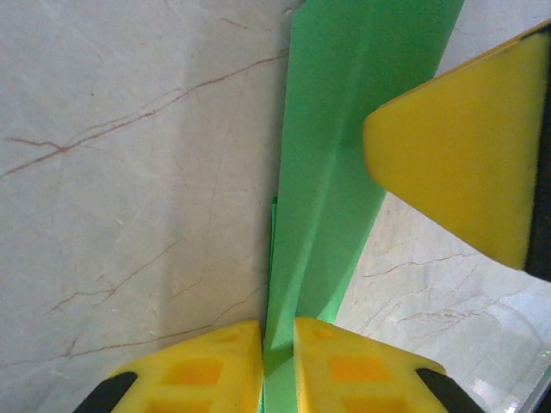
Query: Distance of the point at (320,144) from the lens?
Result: 8.7 cm
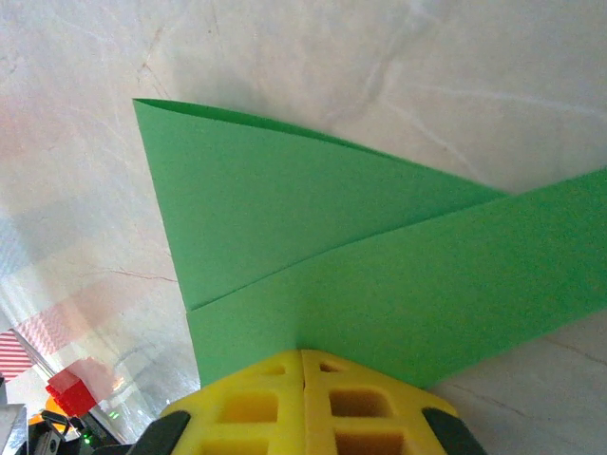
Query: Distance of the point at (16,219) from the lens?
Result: 22.6 cm
